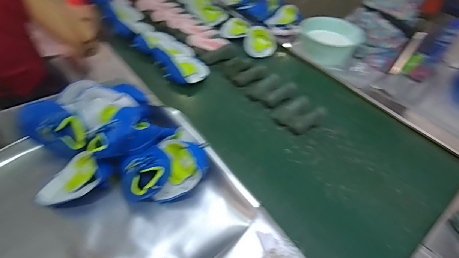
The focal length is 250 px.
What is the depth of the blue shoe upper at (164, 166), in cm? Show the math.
Endpoints: (123, 193), (205, 151)
Physical size: about 25.5 cm
Size in pixels = sqrt((205 - 123)^2 + (193 - 151)^2) = 92 px
Distance from the camera = focal length * physical size / size in pixels = 250 * 25.5 / 92 = 69.3 cm
